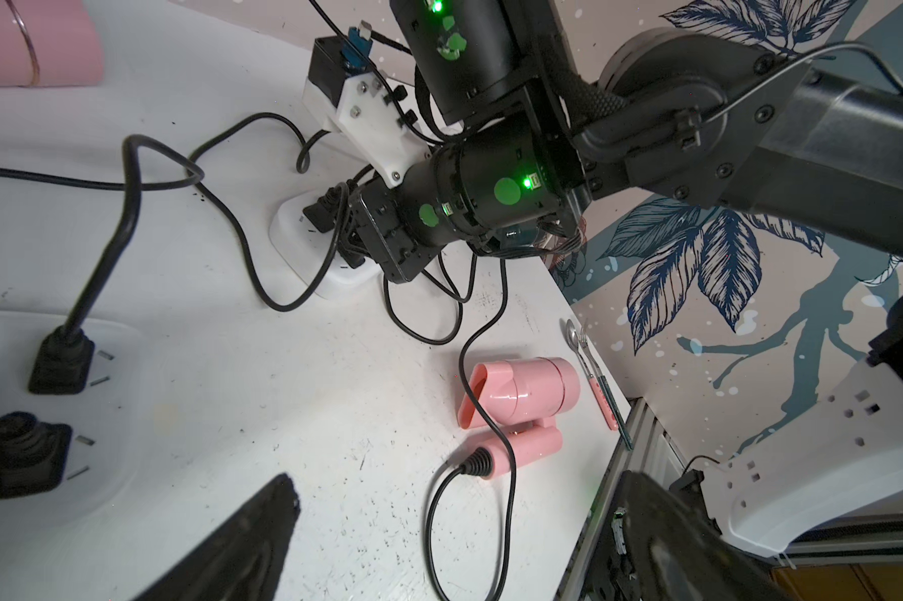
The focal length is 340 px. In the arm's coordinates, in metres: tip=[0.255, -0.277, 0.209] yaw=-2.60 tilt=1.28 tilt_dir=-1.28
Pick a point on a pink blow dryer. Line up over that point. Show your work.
Pink blow dryer: at (523, 390)
Going straight down, the gripper lands at: (258, 558)
Gap right in the picture: about 0.194 m
Gap up in the picture: about 0.142 m
Picture right, in the arm's axes = (cos(yaw), sin(yaw)) = (cos(-2.60), sin(-2.60)) = (-0.857, -0.516)
Picture up, in the arm's axes = (-sin(yaw), cos(yaw)) = (0.516, -0.857)
Move = gap right * picture right + gap up * picture up = 0.194 * (-0.857, -0.516) + 0.142 * (0.516, -0.857) = (-0.093, -0.222) m
Target = tip + move = (0.255, -0.277) + (-0.093, -0.222) = (0.162, -0.499) m
Length of the move = sqrt((-0.093)^2 + (-0.222)^2) = 0.241 m
Lined up to begin with (within 0.02 m)? 0.241 >= 0.02, so no
